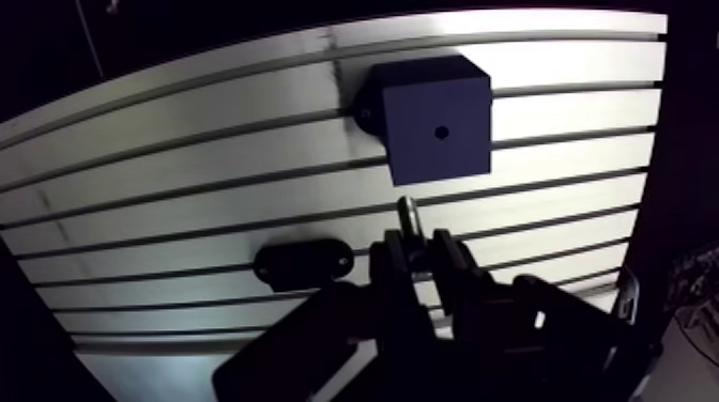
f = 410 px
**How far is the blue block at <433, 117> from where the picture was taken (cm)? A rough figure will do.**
27

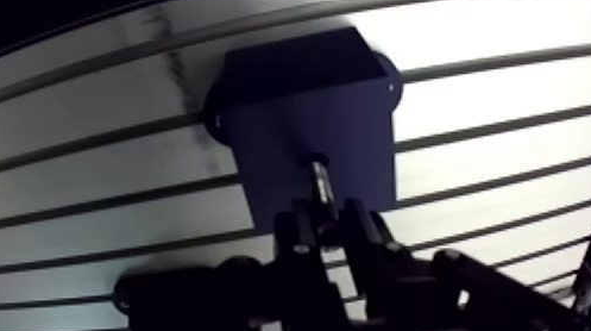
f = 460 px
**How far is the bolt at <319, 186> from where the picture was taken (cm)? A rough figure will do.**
19

